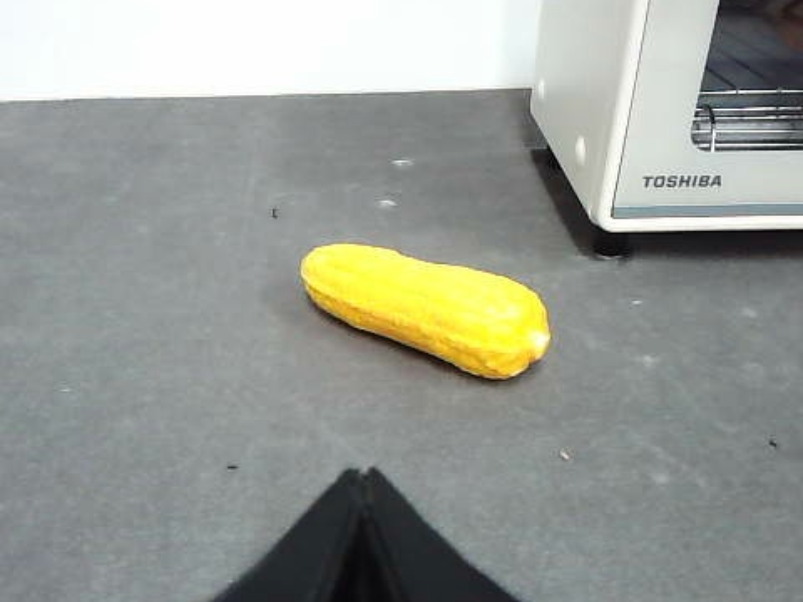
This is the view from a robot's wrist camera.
[request] Estimate the distance between the camera and the elongated yellow vegetable.
[reply] 0.340 metres
[request] Measure the sideways offset of the elongated yellow vegetable from the jaws.
[reply] Right by 0.029 metres
